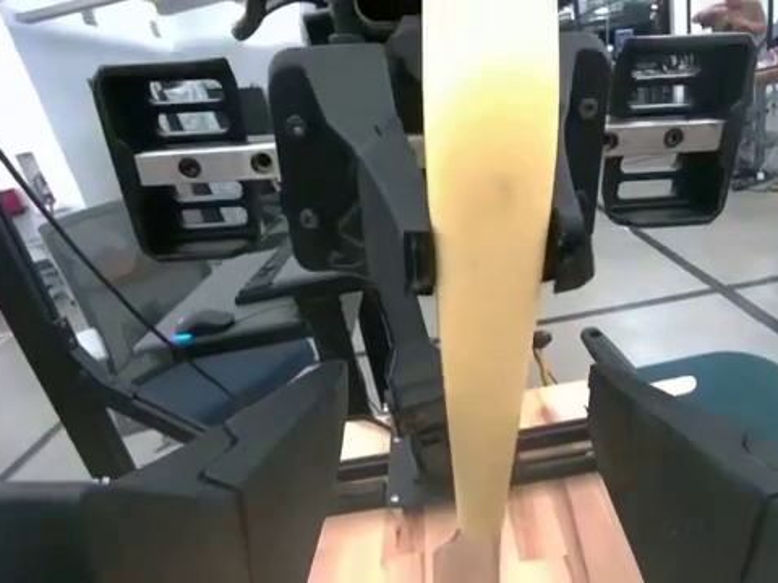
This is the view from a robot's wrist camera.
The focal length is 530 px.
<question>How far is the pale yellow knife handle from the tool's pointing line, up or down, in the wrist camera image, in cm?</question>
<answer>up by 6.3 cm</answer>
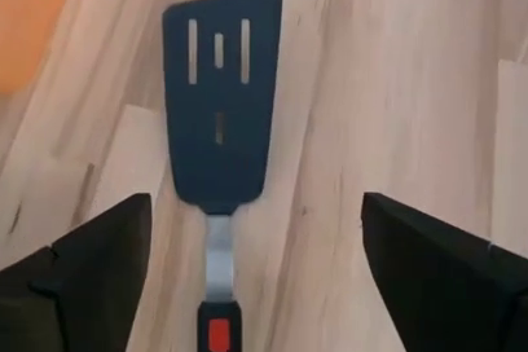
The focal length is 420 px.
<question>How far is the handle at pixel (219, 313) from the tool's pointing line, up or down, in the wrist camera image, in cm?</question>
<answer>down by 12.1 cm</answer>
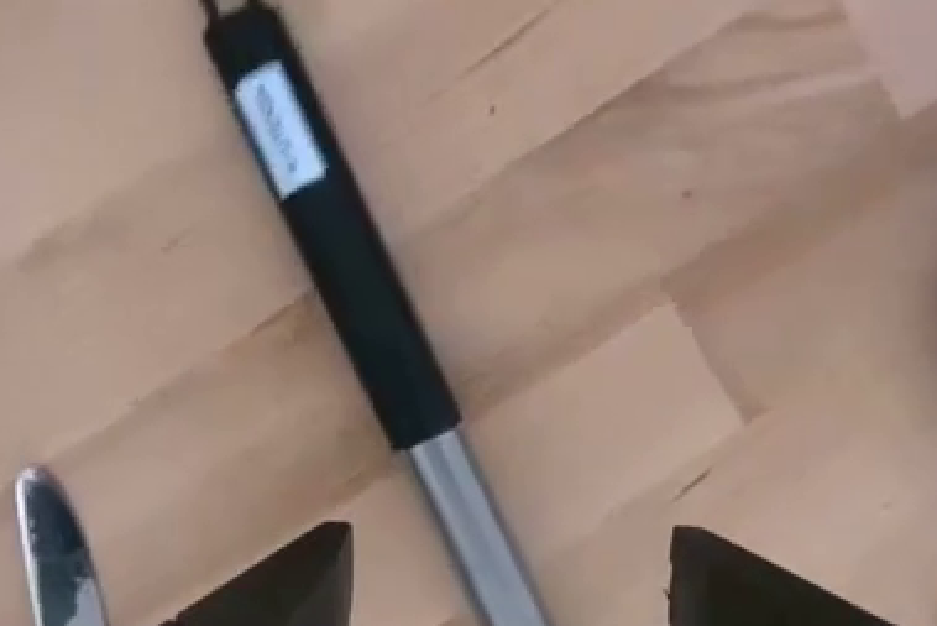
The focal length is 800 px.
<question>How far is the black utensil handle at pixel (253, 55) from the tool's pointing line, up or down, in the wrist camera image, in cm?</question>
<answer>up by 7.0 cm</answer>
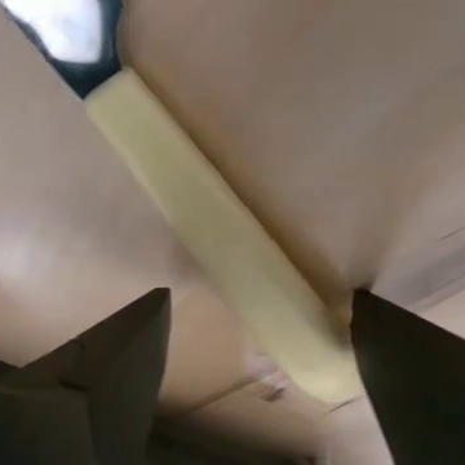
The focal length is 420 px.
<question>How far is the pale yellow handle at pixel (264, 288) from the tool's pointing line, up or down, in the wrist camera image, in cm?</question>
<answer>up by 1.3 cm</answer>
